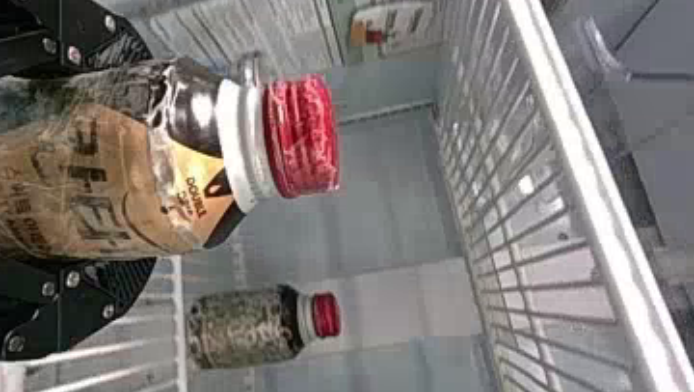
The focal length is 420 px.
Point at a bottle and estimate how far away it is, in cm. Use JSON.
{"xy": [251, 327], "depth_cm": 34.8}
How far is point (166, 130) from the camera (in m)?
0.114
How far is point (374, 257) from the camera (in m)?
0.519
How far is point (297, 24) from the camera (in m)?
0.353
